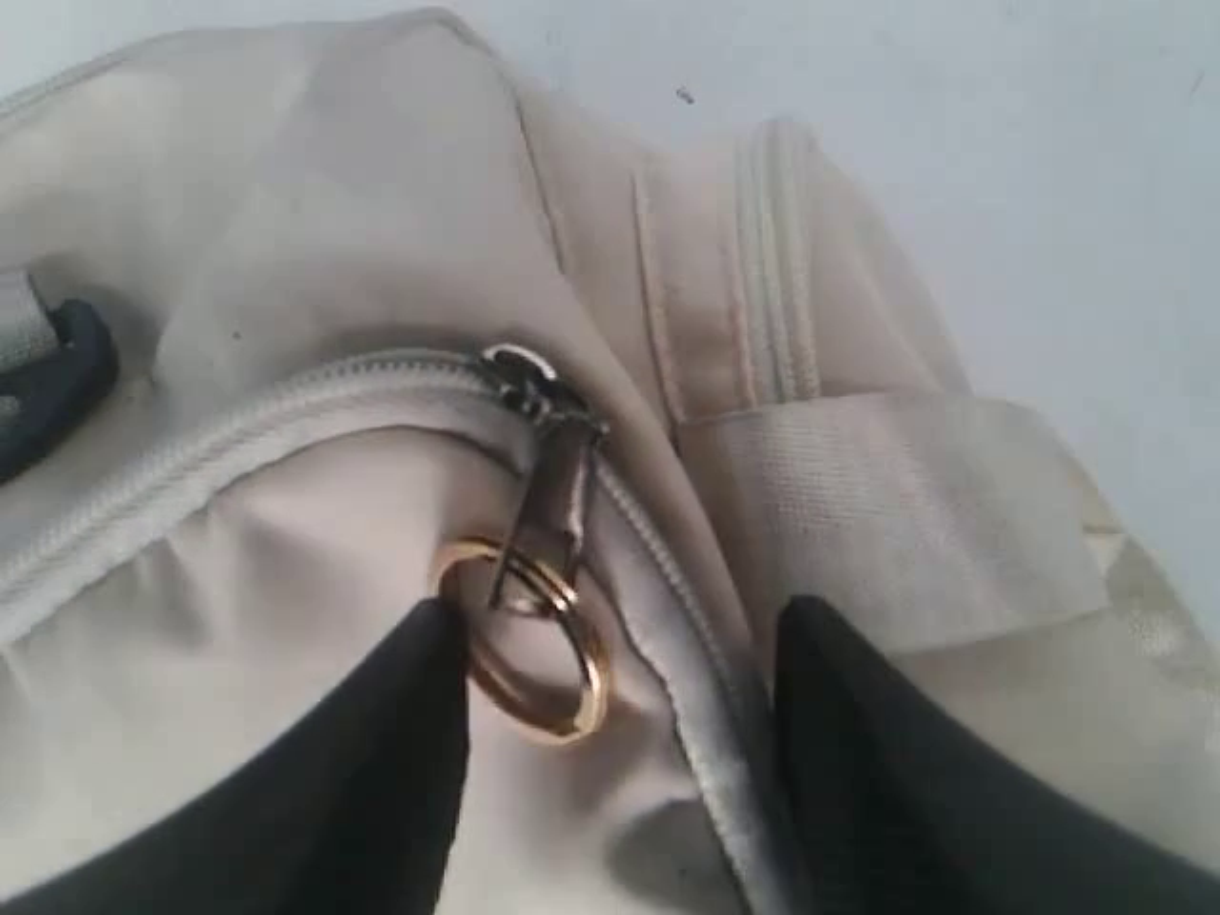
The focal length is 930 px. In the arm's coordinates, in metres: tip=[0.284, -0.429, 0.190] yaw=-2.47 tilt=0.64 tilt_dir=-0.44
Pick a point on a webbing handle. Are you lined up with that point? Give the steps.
Webbing handle: pixel (896, 515)
Where the gripper would land if lowered straight down: (619, 664)
Error right in the picture ~ 0.034 m
Error up in the picture ~ 0.020 m
Picture right, in the arm's axes = (cos(yaw), sin(yaw)) = (cos(-2.47), sin(-2.47)) = (-0.783, -0.622)
Picture up, in the arm's axes = (-sin(yaw), cos(yaw)) = (0.622, -0.783)
Move = error right * picture right + error up * picture up = 0.034 * (-0.783, -0.622) + 0.020 * (0.622, -0.783) = (-0.014, -0.037) m
Target = tip + move = (0.284, -0.429) + (-0.014, -0.037) = (0.270, -0.466) m
Distance to move = sqrt((-0.014)**2 + (-0.037)**2) = 0.040 m
Lined up (within 0.02 m)? 0.040 >= 0.02, so no
